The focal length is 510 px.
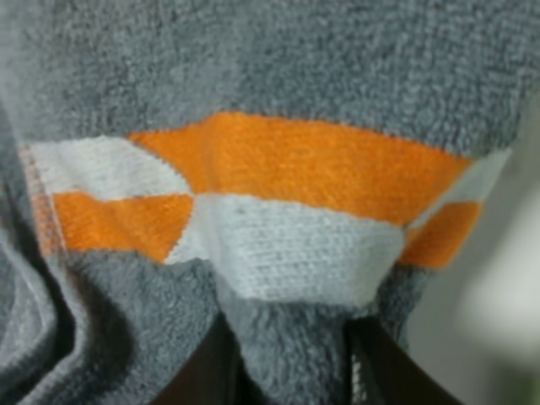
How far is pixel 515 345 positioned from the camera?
15.9cm

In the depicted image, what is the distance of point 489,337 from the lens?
15.9cm

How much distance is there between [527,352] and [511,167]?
57 millimetres

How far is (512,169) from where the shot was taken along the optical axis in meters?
0.151

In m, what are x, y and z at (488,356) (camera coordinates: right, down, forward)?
(0.067, 0.047, 0.161)

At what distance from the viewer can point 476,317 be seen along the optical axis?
159 millimetres

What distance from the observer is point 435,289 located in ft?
0.523

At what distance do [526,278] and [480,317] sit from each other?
1.8cm

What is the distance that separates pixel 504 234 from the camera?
0.154 m

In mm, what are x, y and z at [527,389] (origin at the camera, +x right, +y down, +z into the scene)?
(80, 58, 162)

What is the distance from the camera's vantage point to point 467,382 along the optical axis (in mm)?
163

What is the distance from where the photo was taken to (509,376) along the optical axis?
161mm

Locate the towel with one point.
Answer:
(270, 67)
